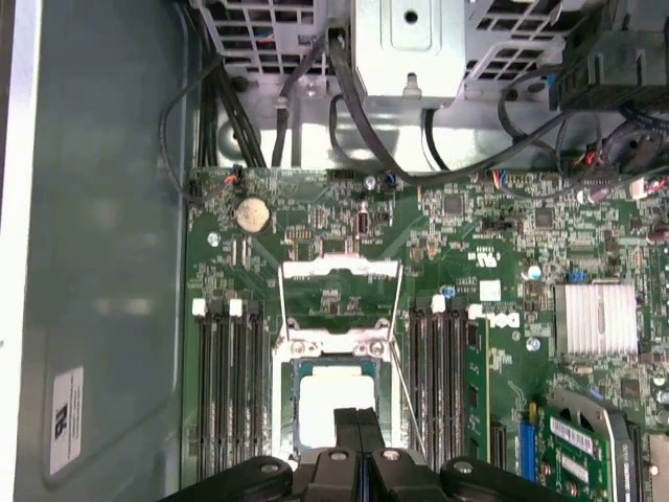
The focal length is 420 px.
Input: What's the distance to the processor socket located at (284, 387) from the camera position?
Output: 24.4 centimeters
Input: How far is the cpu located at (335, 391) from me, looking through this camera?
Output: 23.8 centimeters
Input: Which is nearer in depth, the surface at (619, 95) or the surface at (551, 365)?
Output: the surface at (619, 95)
